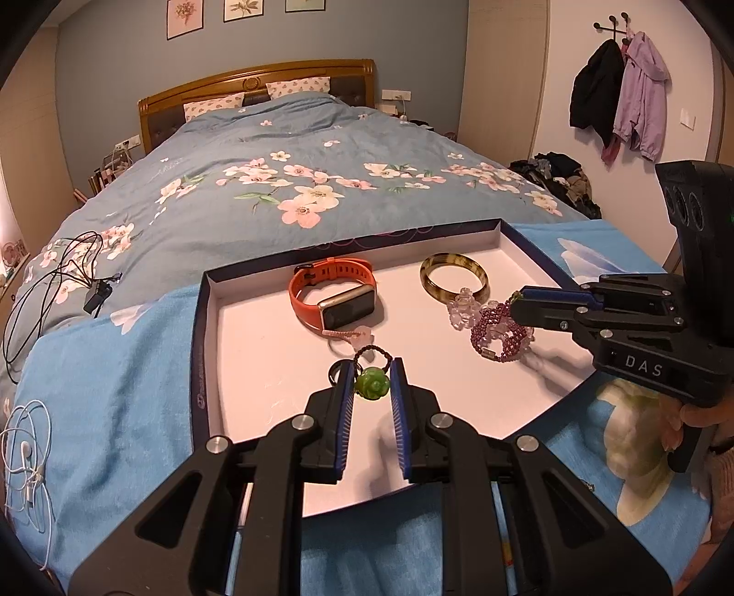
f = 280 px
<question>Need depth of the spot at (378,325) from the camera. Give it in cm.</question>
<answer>~20.6 cm</answer>
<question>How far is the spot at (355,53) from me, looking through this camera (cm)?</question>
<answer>~154.2 cm</answer>
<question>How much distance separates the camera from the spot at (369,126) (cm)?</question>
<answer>~123.4 cm</answer>
